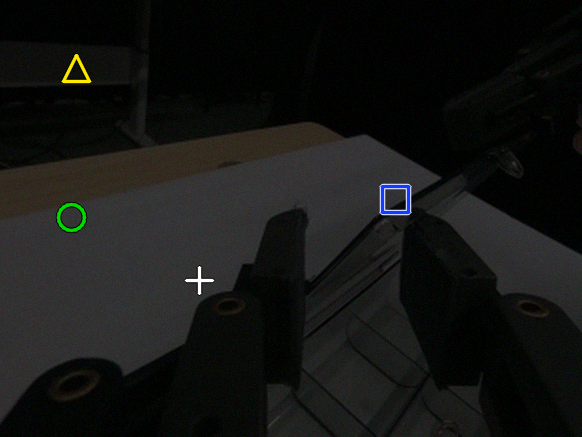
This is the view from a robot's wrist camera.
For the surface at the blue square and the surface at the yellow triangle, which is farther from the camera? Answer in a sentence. The surface at the yellow triangle is the more distant one.
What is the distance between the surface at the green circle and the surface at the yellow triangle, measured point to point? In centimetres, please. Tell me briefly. Roughly 150.2 centimeters.
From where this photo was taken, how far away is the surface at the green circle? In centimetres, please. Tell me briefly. Close to 30.8 centimeters.
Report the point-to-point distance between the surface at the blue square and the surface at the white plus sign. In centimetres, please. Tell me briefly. Around 27.0 centimeters, point to point.
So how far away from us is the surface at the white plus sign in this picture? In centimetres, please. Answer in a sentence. It's about 28.6 centimeters away.
